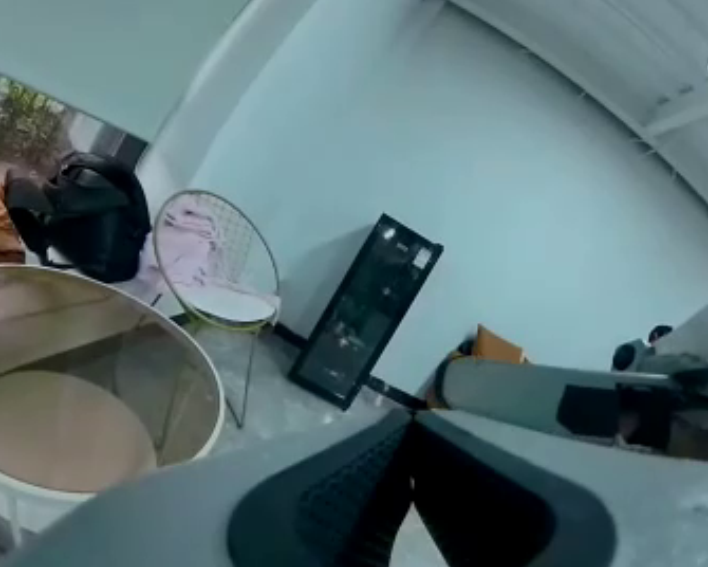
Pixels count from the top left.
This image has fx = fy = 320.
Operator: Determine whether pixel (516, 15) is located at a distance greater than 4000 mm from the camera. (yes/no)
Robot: No
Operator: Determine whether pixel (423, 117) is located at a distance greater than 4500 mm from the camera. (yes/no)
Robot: No
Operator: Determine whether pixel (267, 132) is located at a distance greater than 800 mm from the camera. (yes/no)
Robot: Yes
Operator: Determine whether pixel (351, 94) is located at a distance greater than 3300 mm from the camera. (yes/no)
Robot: No
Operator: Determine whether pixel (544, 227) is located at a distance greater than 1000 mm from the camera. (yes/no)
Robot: Yes
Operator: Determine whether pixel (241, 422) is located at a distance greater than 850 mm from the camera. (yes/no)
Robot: Yes
